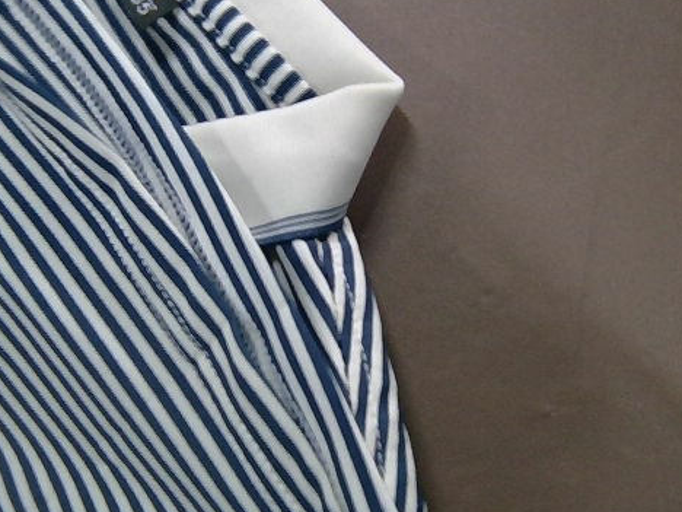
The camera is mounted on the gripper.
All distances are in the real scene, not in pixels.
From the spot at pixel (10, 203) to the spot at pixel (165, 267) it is 5.4 cm.
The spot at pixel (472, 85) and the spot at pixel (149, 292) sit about 11.1 cm from each other.
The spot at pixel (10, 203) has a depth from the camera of 19.7 cm.
